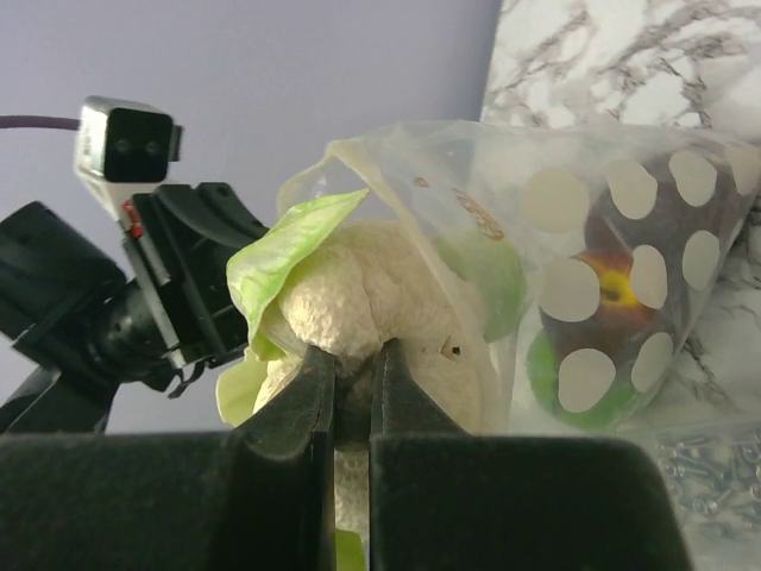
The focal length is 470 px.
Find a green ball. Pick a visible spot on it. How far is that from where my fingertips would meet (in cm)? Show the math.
Where the fingertips would meet: at (364, 349), depth ~ 14.9 cm
Green ball: at (488, 262), depth ~ 16.0 cm
Ahead = object depth - fingertip depth = 16.0 - 14.9 = 1.1 cm
Right of the fingertips ~ 4.2 cm
Down from the fingertips ~ -2.8 cm
Distance = sqrt(ahead**2 + right**2 + down**2) = sqrt(1.1**2 + 4.2**2 + (-2.8)**2) = 5.2 cm
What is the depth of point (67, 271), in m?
0.276
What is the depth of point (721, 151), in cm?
25.2
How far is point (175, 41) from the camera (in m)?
0.526
